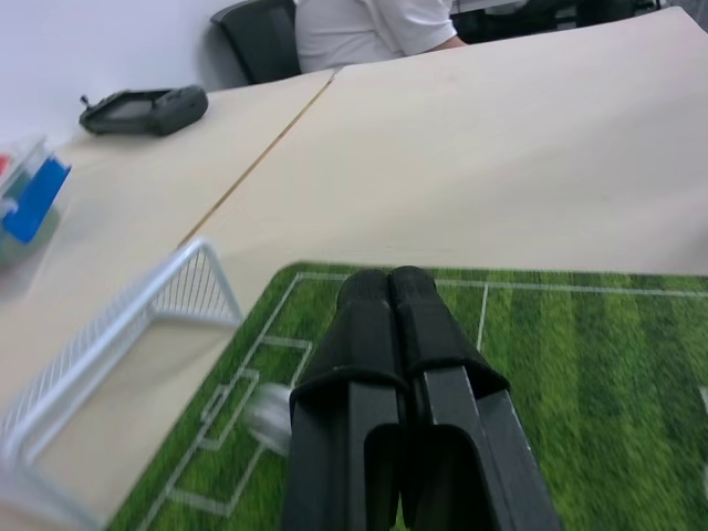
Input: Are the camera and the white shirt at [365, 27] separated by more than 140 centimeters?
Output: No.
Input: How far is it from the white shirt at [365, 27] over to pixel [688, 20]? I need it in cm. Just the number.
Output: 63.7
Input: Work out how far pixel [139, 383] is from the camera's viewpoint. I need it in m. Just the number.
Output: 0.238
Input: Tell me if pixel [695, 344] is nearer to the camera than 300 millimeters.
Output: Yes.
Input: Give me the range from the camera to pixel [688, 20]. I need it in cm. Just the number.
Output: 46.4
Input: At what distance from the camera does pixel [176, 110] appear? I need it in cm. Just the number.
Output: 56.7
